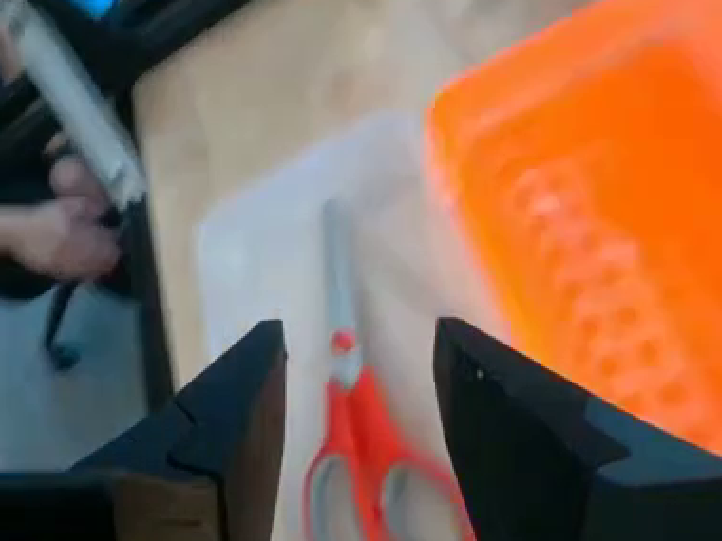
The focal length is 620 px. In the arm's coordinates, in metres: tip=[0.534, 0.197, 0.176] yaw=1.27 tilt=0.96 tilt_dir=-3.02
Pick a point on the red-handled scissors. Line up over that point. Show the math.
Red-handled scissors: pixel (367, 448)
Going straight down, the gripper lands at: (559, 465)
Gap right in the picture: about -0.079 m
Gap up in the picture: about 0.011 m
Picture right, in the arm's axes = (cos(yaw), sin(yaw)) = (cos(1.27), sin(1.27)) = (0.296, 0.955)
Picture up, in the arm's axes = (-sin(yaw), cos(yaw)) = (-0.955, 0.296)
Move = gap right * picture right + gap up * picture up = -0.079 * (0.296, 0.955) + 0.011 * (-0.955, 0.296) = (-0.034, -0.072) m
New position = tip + move = (0.534, 0.197) + (-0.034, -0.072) = (0.500, 0.125) m
Distance to move = sqrt((-0.034)^2 + (-0.072)^2) = 0.080 m
Lined up to begin with (within 0.02 m)? 0.080 >= 0.02, so no
